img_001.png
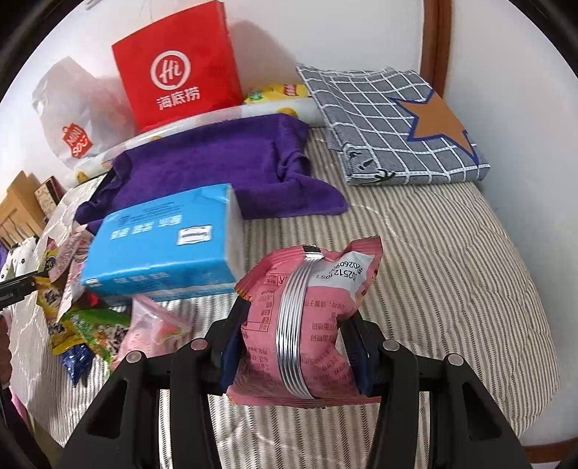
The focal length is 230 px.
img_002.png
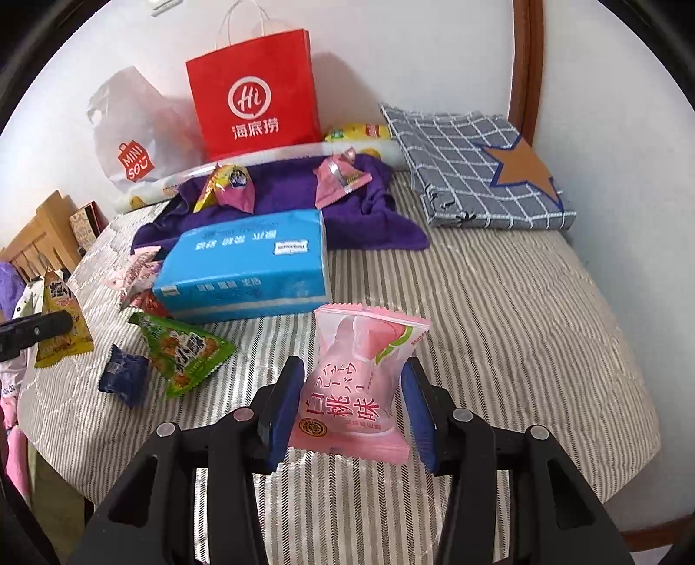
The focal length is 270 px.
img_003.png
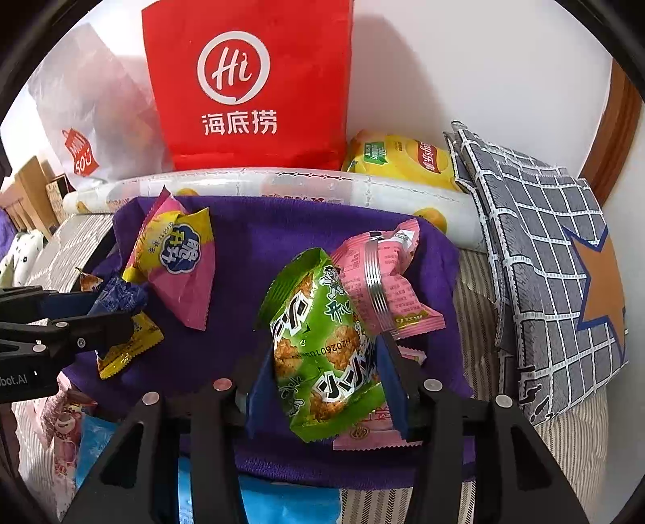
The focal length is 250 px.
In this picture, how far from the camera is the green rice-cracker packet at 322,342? 9.7 centimetres
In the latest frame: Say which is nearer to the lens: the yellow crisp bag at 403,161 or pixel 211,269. pixel 211,269
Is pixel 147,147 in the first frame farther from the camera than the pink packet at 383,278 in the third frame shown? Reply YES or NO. YES
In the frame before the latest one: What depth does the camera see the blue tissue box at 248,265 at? 19.4 centimetres
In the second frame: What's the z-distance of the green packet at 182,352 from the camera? 17.4 centimetres
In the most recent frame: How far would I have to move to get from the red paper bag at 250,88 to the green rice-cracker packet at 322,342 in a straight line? 23.8 centimetres
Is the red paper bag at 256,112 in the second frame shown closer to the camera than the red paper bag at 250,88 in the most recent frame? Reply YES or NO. NO
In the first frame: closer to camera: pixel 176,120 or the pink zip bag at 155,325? the pink zip bag at 155,325
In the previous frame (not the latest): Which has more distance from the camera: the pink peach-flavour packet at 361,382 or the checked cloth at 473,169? the checked cloth
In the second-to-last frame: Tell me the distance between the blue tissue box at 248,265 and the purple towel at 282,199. 20.8 centimetres
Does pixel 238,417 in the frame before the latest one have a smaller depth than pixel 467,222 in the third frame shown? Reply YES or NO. YES
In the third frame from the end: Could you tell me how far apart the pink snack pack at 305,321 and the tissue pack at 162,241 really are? 13.0 centimetres
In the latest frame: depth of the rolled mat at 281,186 21.6 centimetres
